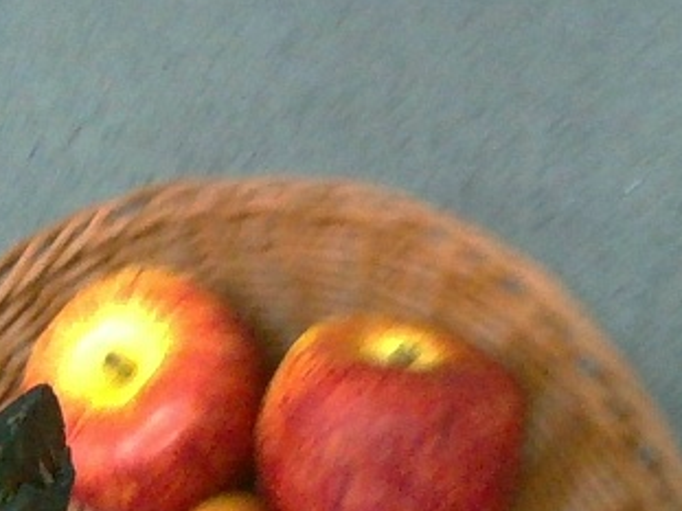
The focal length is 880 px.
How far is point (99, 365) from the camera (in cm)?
23.4
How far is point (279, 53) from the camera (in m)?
0.40
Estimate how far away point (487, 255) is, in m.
0.26
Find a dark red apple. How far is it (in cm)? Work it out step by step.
Position in the image: (391, 426)
Endpoints: (257, 428), (515, 477)
Size in pixels = sqrt((515 - 257)^2 + (477 - 428)^2) = 263 px
True size ≈ 6.7 cm
Depth = focal length * true size / size in pixels = 880 * 6.7 / 263 = 22.4 cm
